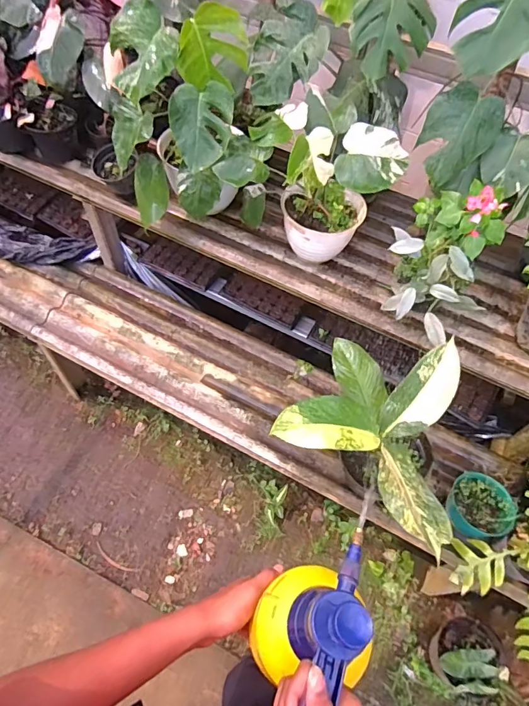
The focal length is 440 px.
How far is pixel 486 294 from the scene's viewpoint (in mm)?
1170

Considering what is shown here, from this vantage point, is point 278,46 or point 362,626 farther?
point 278,46

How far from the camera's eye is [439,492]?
1177 mm

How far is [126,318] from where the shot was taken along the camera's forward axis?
1440 millimetres

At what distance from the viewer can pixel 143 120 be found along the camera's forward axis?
1.005 metres

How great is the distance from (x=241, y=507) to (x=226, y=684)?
0.505m

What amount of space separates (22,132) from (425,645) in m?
1.967

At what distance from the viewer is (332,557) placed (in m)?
1.486

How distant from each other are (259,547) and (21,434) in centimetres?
98.8

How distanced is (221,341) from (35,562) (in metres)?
0.948

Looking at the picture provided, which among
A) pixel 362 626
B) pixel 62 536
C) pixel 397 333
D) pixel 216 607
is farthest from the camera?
pixel 62 536

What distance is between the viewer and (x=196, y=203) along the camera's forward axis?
1.109 meters

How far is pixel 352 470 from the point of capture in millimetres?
1177

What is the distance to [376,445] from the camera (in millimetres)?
908

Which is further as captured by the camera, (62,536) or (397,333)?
(62,536)

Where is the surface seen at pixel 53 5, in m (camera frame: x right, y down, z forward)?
(-0.524, -0.860, 1.085)

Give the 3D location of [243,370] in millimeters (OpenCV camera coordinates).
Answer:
(-65, 56, 1353)

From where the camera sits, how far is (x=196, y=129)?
0.959 metres

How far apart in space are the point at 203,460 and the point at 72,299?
733mm

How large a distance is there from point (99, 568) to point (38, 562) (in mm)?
204

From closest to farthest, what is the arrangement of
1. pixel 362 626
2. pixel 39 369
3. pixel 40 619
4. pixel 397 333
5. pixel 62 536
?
1. pixel 362 626
2. pixel 397 333
3. pixel 40 619
4. pixel 62 536
5. pixel 39 369

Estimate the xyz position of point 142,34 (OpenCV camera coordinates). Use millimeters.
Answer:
(-254, -664, 911)
